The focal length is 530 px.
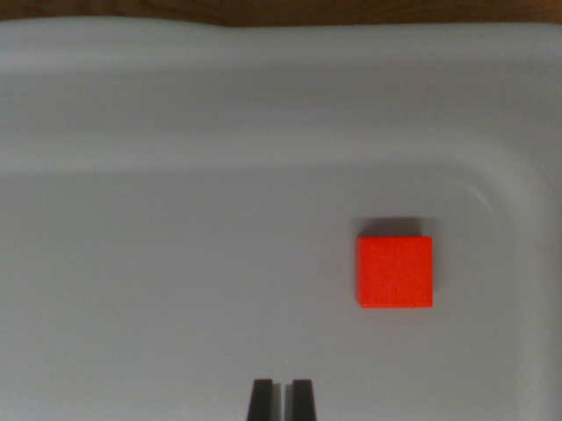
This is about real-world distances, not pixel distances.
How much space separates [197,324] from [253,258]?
0.186ft

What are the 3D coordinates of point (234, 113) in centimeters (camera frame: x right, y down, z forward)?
(-3.3, -6.7, 34.9)

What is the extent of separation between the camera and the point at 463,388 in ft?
1.170

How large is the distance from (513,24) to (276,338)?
0.258 m

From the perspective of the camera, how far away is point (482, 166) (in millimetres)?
355

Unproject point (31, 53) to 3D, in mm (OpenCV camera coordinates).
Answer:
(-157, -101, 336)

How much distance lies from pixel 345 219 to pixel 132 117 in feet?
0.502

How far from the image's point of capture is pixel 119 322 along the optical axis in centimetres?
34.8

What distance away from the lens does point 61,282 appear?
1.136 ft

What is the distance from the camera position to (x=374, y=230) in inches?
13.94

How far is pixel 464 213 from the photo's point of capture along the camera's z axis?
35.6 centimetres

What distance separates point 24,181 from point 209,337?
0.155m

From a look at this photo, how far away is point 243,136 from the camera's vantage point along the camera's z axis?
350mm

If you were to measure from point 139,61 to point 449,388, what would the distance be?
293 millimetres

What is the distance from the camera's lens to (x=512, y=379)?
1.174 feet

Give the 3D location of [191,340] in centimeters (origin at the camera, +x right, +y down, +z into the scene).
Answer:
(-6.0, 8.1, 35.0)

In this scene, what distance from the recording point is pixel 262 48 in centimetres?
34.9

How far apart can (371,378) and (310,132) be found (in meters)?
0.167
